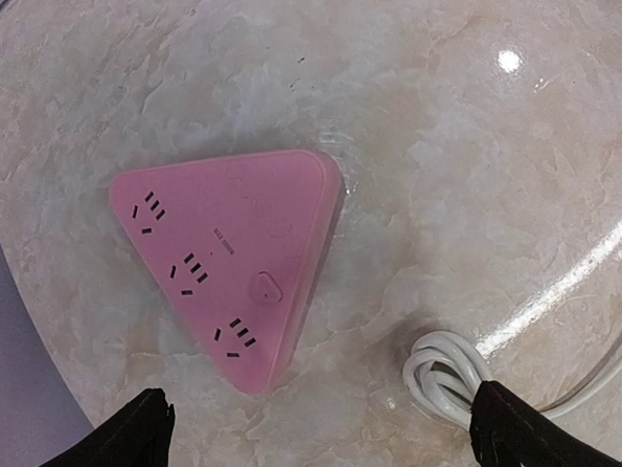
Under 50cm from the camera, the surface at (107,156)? yes
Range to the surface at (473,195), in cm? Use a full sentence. In this image, the depth of the surface at (473,195) is roughly 20.4cm.
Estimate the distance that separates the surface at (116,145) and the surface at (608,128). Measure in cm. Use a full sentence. Measured in 3D, the distance from the surface at (116,145) to the surface at (608,128) is 34.7cm.
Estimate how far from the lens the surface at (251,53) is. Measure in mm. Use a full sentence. The depth of the surface at (251,53) is 219mm.
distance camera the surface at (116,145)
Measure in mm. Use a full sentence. The surface at (116,145) has a depth from the camera of 231mm.
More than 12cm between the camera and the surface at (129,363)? yes
